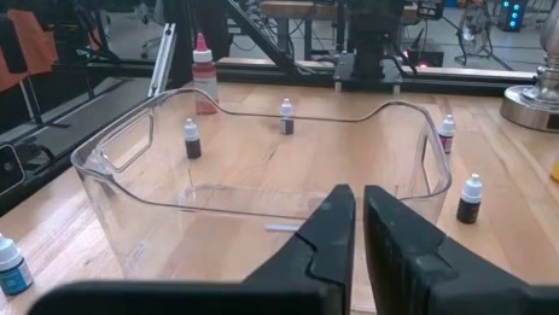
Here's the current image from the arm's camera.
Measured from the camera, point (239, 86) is 75cm away.
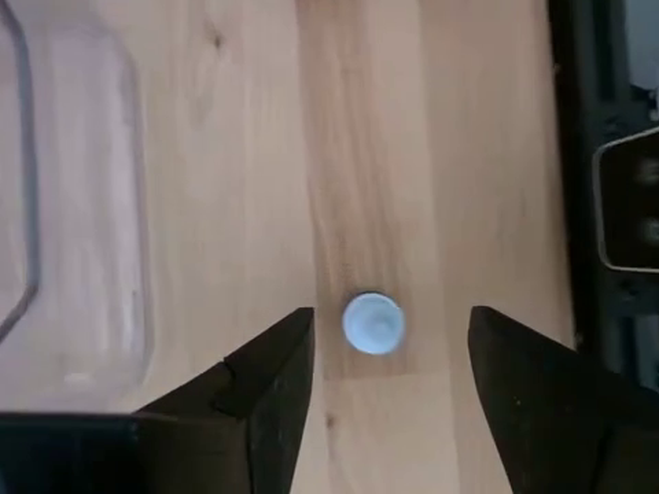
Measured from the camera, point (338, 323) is 18cm away.
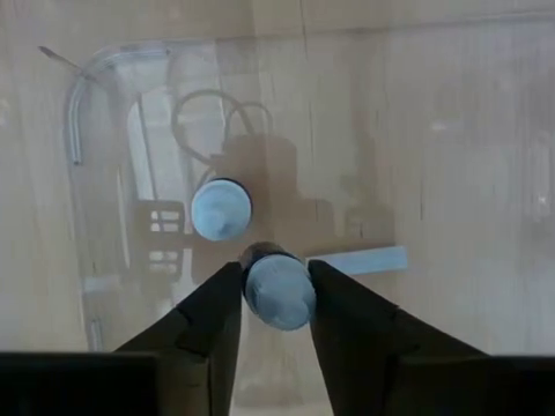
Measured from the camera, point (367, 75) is 17cm away.
